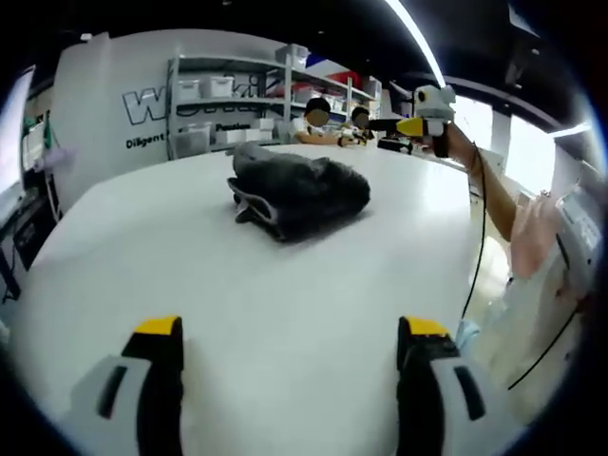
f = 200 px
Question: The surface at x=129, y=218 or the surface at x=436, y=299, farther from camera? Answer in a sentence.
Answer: Out of the surface at x=129, y=218 and the surface at x=436, y=299, the one further from the camera is the surface at x=129, y=218.

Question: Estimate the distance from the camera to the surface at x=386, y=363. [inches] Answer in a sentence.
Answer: From the lens, the surface at x=386, y=363 is about 4.1 inches away.

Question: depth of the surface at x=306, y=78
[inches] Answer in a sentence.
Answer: The surface at x=306, y=78 lies at roughly 102.4 inches from the camera.

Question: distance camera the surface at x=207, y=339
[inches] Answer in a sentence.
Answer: The surface at x=207, y=339 lies at roughly 4.6 inches from the camera.

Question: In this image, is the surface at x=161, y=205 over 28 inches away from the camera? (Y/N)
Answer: N

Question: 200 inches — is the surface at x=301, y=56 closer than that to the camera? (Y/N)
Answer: Y

